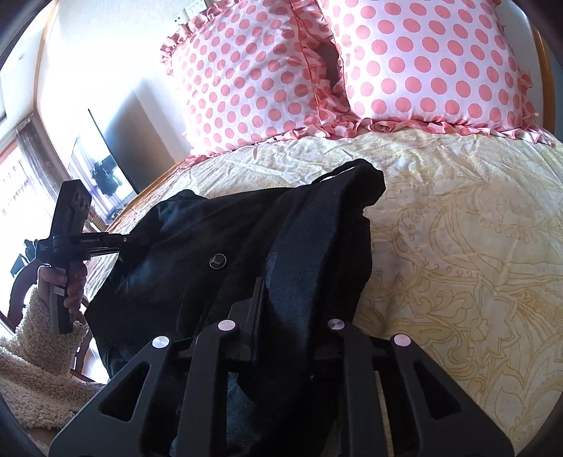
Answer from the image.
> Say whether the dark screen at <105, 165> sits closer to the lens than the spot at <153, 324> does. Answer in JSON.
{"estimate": false}
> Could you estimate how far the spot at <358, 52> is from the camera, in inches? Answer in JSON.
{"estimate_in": 11.1}
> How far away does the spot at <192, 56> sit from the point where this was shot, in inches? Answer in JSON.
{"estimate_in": 16.8}
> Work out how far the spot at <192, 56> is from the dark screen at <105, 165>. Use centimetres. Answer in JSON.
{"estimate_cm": 291.7}
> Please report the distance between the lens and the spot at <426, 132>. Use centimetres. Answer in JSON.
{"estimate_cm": 28.7}
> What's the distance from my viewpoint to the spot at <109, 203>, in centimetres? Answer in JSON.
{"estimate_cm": 246.5}
